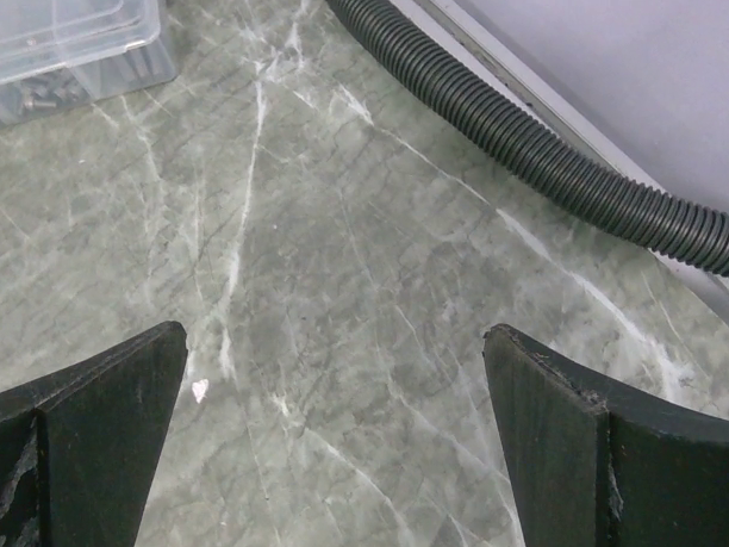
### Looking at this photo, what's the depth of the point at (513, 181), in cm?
24.8 cm

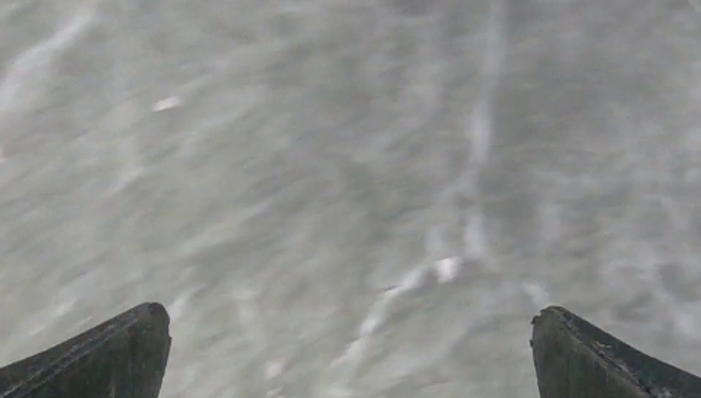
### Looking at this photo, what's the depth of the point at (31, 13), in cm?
28.0 cm

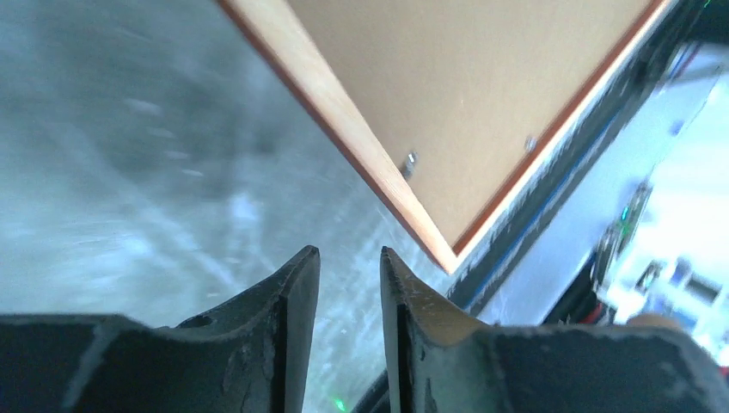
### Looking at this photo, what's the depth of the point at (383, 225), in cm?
24.8 cm

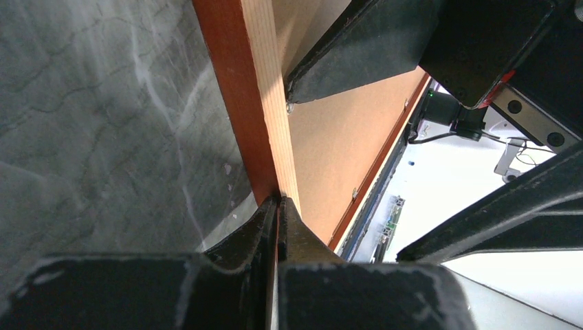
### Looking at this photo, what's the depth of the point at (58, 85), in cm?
6.5 cm

